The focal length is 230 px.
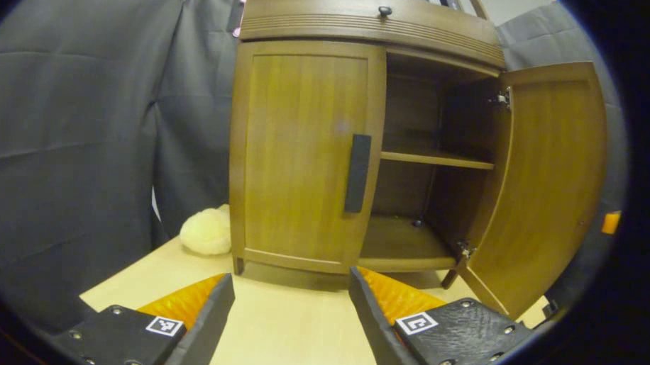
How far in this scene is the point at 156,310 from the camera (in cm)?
7.1

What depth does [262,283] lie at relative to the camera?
0.853ft

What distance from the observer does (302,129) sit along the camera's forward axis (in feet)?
0.654

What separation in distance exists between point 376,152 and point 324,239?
0.369 ft

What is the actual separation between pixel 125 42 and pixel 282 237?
0.595 metres

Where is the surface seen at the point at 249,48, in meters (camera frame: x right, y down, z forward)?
(-0.069, -0.149, 0.176)

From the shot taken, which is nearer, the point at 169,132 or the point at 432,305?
the point at 432,305

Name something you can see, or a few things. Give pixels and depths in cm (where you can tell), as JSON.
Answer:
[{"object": "inner shelf", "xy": [434, 159], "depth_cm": 21.0}, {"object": "light wooden table", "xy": [289, 344]}, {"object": "wooden shoe cabinet", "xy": [367, 20], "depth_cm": 16.3}, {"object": "dark vertical handle", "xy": [357, 173], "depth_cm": 19.2}]

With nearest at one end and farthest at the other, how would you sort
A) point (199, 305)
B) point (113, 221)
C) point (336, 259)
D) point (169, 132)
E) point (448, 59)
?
point (199, 305) → point (448, 59) → point (336, 259) → point (113, 221) → point (169, 132)

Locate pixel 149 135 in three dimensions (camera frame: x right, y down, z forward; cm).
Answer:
(-43.6, -12.5, 43.1)

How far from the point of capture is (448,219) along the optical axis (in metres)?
0.308

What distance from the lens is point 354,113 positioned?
0.194m

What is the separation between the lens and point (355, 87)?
187mm

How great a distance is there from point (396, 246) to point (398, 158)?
0.519ft

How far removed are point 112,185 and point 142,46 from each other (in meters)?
0.405

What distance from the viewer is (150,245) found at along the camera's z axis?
18.12 inches

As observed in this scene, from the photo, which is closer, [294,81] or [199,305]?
[199,305]

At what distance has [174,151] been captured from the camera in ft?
1.619
